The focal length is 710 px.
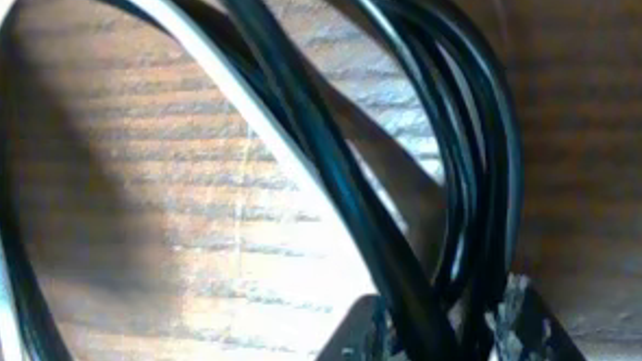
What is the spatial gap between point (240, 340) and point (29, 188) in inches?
1.84

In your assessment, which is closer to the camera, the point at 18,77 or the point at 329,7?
the point at 329,7

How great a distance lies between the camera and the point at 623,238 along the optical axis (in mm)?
85

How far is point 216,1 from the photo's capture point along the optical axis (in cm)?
9.3

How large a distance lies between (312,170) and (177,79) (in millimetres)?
26

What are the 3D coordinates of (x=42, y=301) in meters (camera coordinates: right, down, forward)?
(-0.051, 0.022, 0.144)

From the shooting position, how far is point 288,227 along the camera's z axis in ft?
0.360

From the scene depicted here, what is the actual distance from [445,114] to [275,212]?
35 millimetres

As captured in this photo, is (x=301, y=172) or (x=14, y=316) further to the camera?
(x=14, y=316)

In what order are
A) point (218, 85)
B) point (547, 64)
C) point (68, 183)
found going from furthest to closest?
point (68, 183), point (218, 85), point (547, 64)

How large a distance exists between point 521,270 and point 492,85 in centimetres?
2.7

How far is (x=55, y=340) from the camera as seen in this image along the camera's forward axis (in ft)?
0.476

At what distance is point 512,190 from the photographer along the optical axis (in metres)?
0.085

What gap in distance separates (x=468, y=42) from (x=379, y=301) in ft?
0.119

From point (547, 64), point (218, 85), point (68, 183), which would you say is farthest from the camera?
point (68, 183)

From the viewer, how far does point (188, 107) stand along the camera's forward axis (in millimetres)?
110

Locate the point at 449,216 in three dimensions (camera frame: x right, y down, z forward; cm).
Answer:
(1.7, 0.5, 9.0)

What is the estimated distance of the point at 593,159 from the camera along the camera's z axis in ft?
0.272

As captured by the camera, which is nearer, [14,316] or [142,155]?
[142,155]

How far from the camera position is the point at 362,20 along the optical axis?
0.091m

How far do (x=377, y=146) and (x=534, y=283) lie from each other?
0.028 meters

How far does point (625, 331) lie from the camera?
0.089 m

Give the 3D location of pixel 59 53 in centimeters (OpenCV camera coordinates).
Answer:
(-4.1, -2.1, 11.8)
